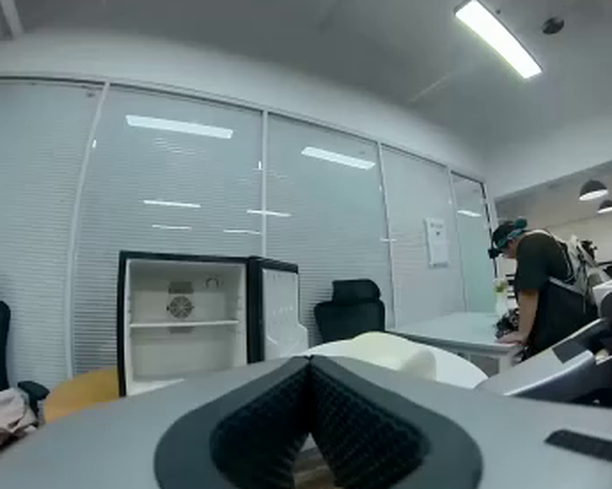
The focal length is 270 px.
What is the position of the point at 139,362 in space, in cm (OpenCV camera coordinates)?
(-57.9, 41.8, 81.3)

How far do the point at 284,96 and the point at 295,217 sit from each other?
0.968m

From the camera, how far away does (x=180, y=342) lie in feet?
2.957

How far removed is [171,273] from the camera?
92.8 cm

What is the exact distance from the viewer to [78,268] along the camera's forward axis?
3.684ft

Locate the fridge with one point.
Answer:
(185, 319)

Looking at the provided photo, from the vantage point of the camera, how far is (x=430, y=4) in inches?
73.39

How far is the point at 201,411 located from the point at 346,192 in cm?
200.1

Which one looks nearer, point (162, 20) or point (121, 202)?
point (121, 202)

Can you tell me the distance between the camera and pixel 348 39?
2.365 m

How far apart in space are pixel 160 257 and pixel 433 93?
3.579 m

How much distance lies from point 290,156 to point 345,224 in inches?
24.56

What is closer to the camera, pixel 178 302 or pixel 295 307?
pixel 178 302

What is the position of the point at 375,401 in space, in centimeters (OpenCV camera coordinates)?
(2.1, 4.8, 7.4)

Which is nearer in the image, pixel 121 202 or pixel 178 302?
pixel 178 302

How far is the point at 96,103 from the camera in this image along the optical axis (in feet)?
4.092

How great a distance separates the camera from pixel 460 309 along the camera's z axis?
248.6cm

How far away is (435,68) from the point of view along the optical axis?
8.834ft
